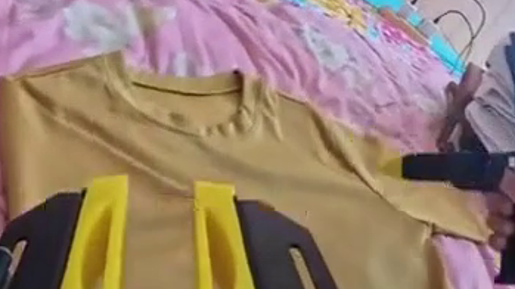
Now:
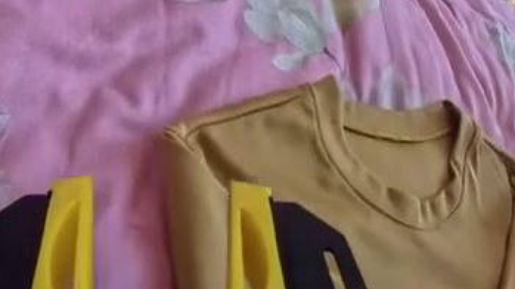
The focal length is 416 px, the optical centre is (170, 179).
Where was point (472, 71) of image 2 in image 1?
[269, 54]
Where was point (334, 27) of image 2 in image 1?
[136, 32]
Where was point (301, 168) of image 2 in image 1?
[96, 101]
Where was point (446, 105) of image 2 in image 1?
[235, 72]
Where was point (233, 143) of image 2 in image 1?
[45, 87]
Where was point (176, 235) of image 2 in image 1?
[2, 122]
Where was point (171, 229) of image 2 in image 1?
[0, 121]
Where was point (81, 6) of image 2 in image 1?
out of view
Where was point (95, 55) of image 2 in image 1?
out of view
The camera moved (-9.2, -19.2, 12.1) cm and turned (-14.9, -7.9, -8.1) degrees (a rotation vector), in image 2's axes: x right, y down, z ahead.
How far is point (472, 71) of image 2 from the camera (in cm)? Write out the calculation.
In image 1: (269, 54)
Lens distortion: too large to triangulate
Depth ≈ 42.2 cm
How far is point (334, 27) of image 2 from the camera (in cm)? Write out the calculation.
In image 1: (136, 32)
Lens distortion: too large to triangulate
Depth ≈ 36.0 cm
